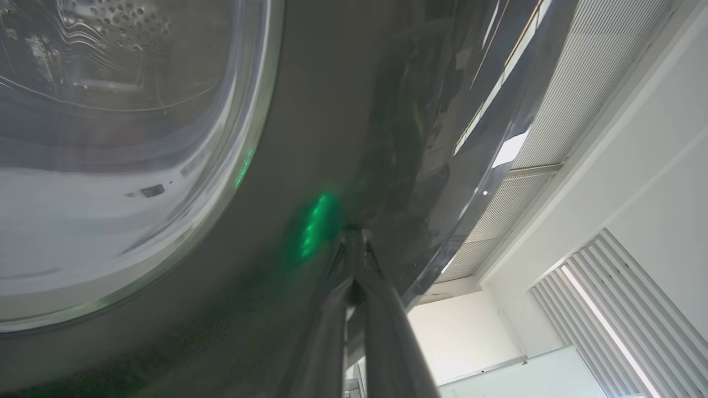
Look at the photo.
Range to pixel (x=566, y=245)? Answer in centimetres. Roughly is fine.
About 203 cm.
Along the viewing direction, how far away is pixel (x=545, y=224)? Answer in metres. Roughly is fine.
About 2.20 m.
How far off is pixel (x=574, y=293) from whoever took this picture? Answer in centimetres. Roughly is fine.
About 197 cm.
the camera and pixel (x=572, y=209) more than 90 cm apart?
Yes.
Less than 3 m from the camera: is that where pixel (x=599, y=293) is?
Yes.
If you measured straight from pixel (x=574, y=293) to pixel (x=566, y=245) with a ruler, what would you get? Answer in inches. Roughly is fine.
About 14 in.
